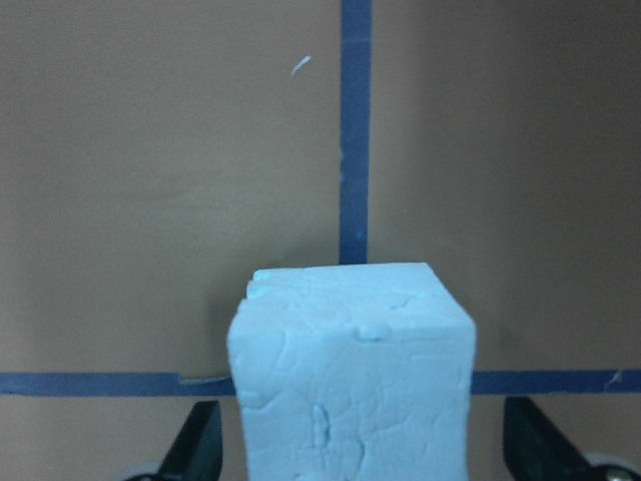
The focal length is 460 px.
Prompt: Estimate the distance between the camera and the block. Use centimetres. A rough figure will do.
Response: 11 centimeters

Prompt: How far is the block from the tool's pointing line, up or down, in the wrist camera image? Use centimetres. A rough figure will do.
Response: up by 4 centimeters

